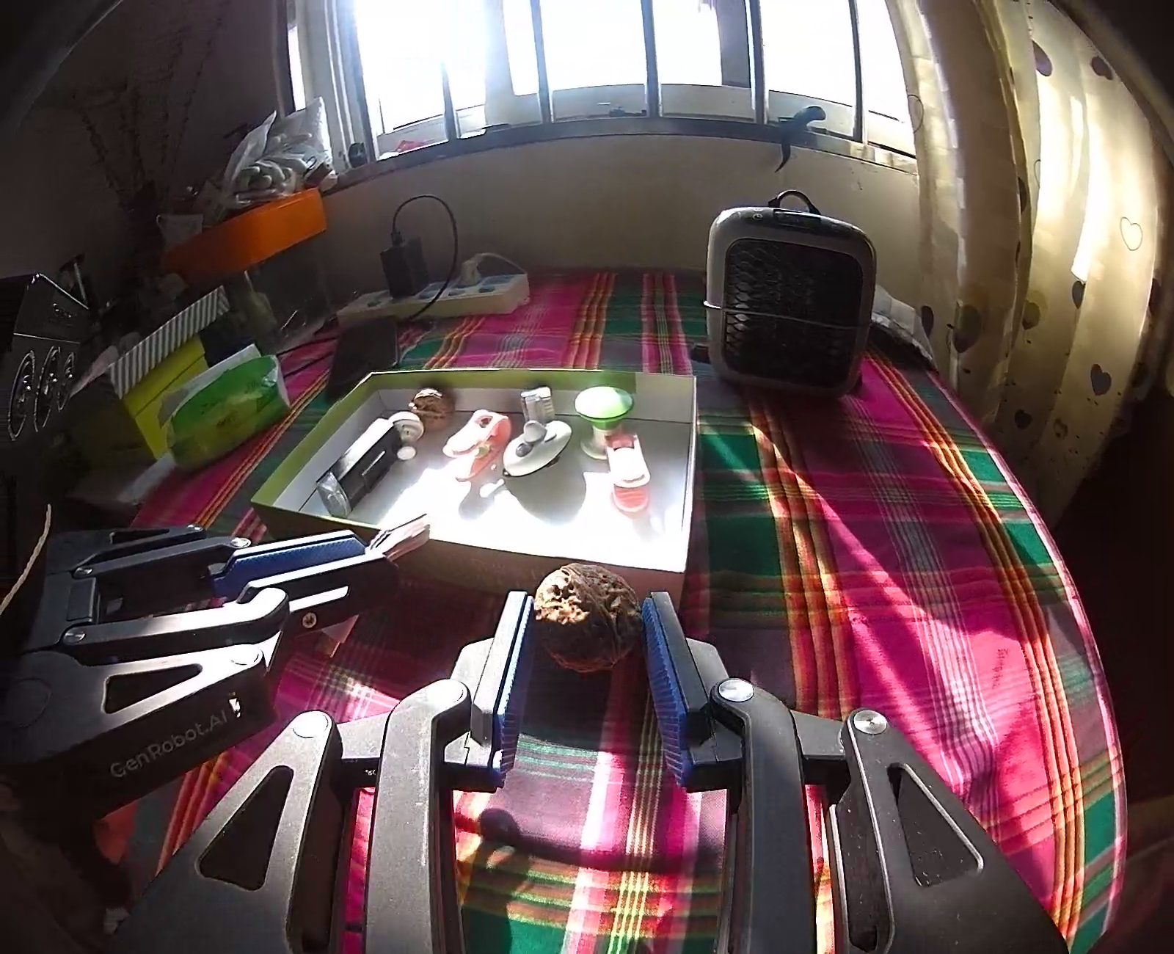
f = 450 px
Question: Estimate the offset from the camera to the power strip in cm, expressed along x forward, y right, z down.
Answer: 45.5, -9.2, -21.7

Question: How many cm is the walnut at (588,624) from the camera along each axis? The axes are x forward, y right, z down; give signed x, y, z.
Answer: 10.9, 0.1, 3.3

